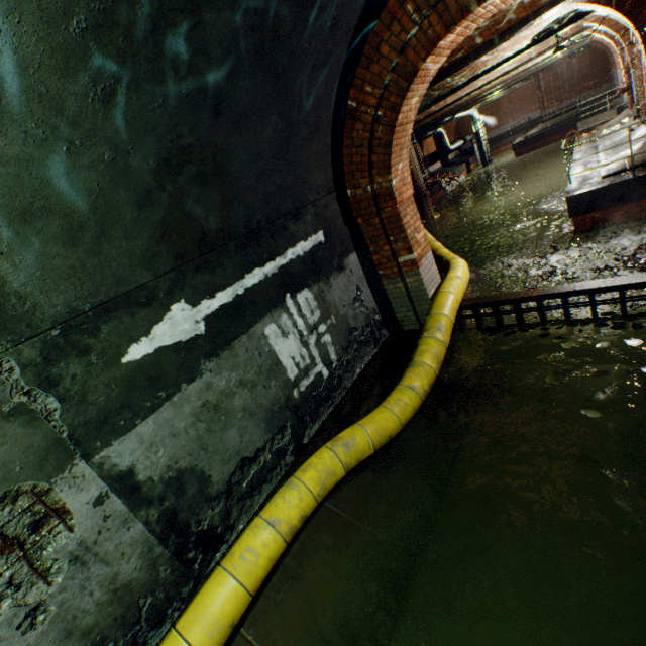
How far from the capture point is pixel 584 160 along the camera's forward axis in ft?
41.4

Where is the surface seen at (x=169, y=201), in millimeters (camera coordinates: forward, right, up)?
(2730, -1301, 1028)

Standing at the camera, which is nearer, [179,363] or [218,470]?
[179,363]

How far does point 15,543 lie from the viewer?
2.07 meters

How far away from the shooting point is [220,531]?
3.12 metres

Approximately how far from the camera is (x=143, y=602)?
2.58m

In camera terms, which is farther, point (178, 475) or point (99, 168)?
point (178, 475)

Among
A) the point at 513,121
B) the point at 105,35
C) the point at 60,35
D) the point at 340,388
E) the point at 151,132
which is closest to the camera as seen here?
the point at 60,35

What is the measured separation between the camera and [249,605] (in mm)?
2895

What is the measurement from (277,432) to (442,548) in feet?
6.48

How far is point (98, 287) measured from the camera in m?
2.44

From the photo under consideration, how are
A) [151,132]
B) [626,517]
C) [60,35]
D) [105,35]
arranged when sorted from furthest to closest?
1. [626,517]
2. [151,132]
3. [105,35]
4. [60,35]

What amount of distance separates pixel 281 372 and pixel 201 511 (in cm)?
156

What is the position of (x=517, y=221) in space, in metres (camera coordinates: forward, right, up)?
(26.44, 15.90, 8.30)

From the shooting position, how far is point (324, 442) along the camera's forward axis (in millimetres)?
4113

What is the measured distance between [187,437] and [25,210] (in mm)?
2079

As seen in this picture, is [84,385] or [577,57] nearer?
[84,385]

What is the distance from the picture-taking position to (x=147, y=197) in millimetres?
2568

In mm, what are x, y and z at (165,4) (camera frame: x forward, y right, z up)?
(1953, -955, 1926)

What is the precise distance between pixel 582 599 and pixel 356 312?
3726mm

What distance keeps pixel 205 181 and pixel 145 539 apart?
311 centimetres

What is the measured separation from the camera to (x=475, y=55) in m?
7.28

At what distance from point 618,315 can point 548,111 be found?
34884 mm
